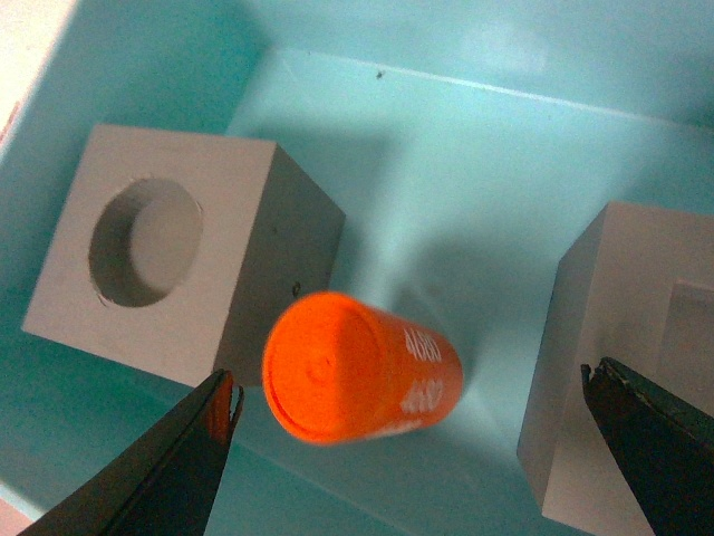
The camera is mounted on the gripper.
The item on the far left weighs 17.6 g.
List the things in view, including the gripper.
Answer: orange cylinder, two grey blocks, blue-green bin, black gripper fingers
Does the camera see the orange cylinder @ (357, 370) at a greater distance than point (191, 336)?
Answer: No
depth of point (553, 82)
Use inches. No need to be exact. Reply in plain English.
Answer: It's about 8 inches away.
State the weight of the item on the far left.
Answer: 17.6 g
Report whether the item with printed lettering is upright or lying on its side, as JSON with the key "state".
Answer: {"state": "lying on its side"}
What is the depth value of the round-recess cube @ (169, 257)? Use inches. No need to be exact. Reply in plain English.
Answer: Looks like 7 inches.
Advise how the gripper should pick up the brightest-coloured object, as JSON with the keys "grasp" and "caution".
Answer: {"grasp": "close the fingers on opposite sides of its curved surface", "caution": "it may roll, and it is close to a block, so avoid knocking that"}
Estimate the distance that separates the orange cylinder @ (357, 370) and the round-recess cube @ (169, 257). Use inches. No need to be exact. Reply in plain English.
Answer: It comes to 4 inches.
